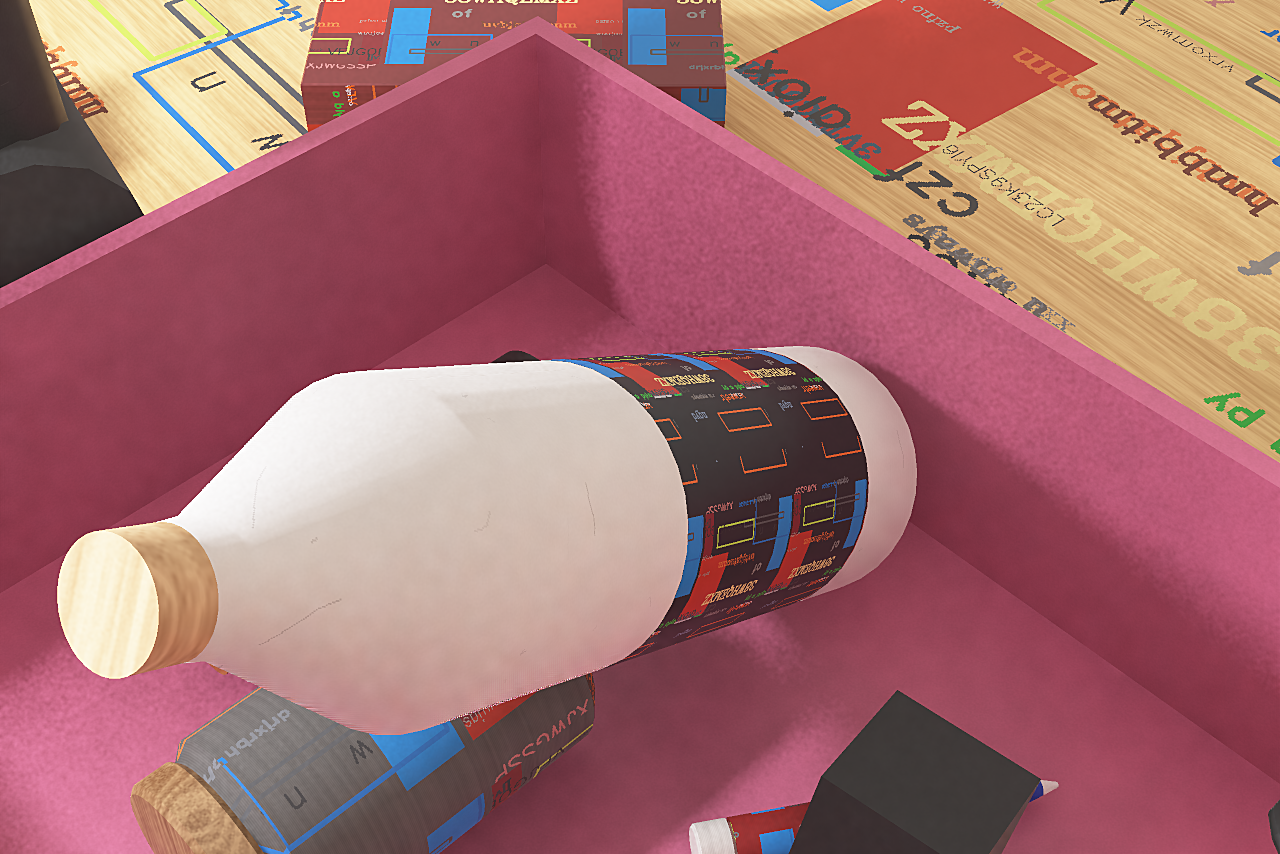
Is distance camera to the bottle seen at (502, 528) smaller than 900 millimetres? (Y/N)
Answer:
Y
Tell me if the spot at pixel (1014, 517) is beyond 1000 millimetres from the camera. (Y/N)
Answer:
N
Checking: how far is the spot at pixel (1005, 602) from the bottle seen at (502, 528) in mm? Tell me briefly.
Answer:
Roughly 285 millimetres.
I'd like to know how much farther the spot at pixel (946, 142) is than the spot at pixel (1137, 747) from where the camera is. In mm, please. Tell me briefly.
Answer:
My estimate is 239 millimetres.
